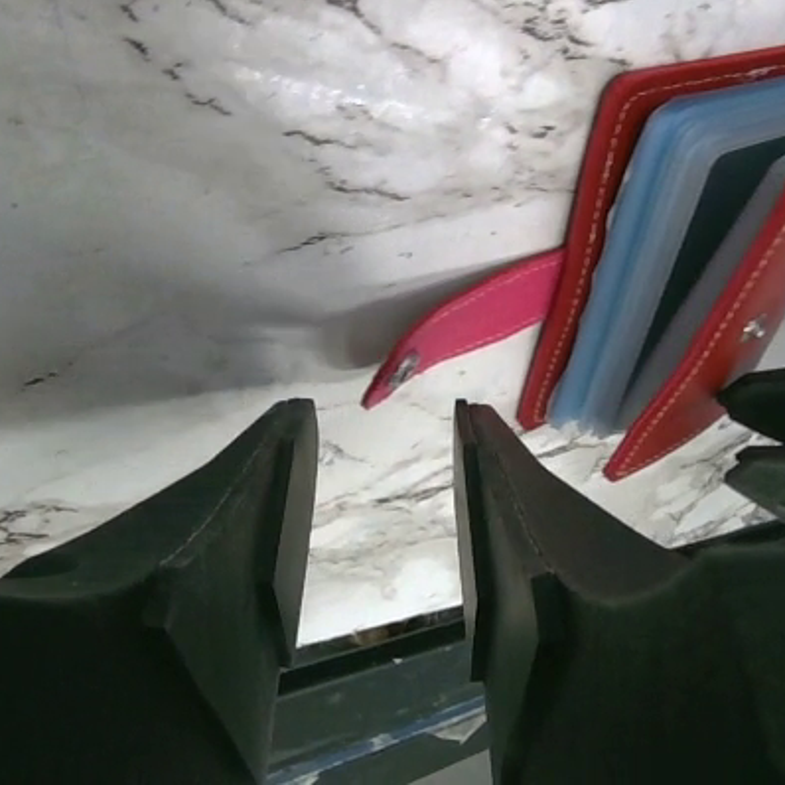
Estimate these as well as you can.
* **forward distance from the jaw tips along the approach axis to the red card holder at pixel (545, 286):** 0.041 m
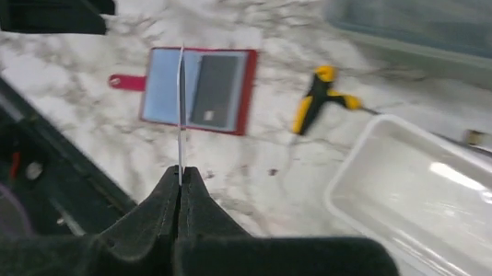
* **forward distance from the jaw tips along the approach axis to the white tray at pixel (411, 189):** 0.086 m
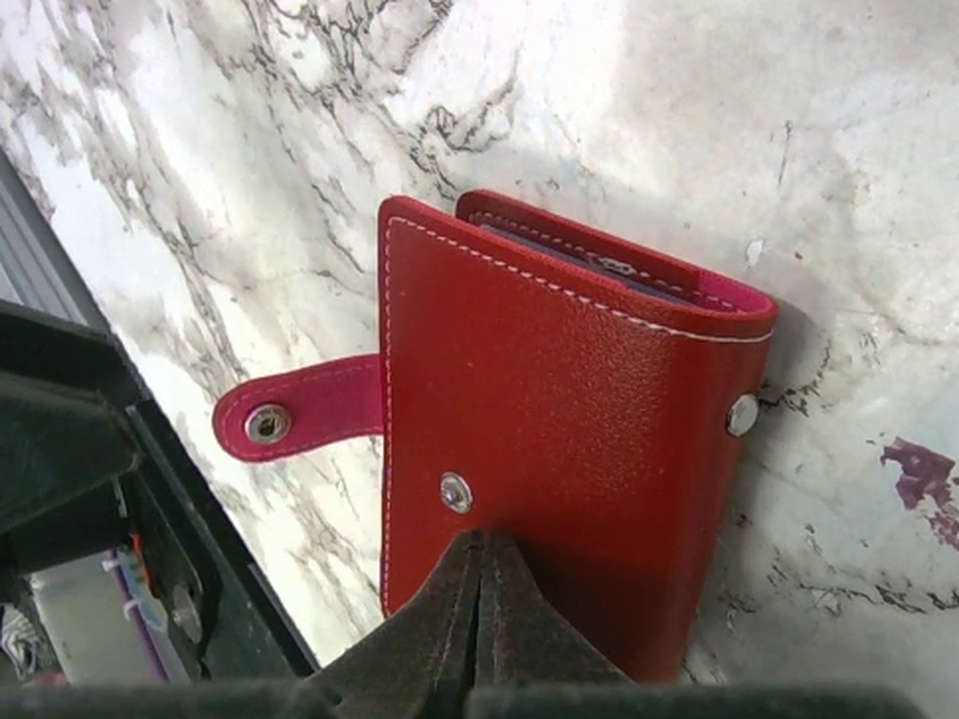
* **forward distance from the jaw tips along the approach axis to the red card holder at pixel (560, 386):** 0.006 m
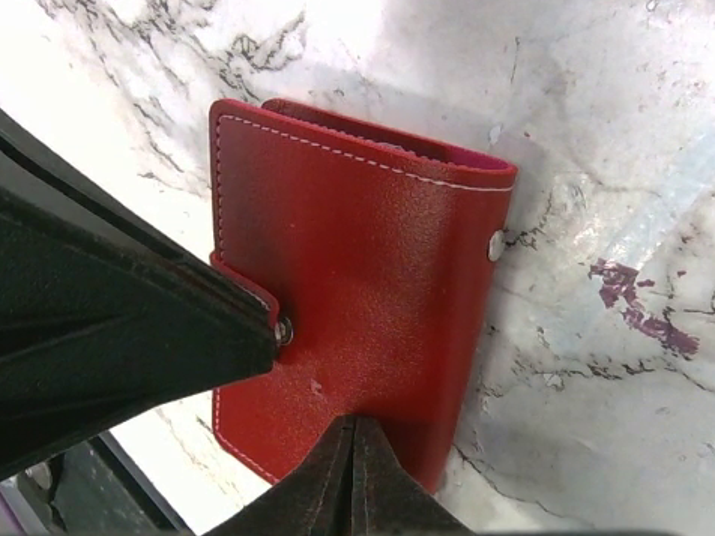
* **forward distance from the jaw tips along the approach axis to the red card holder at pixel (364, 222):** 0.021 m
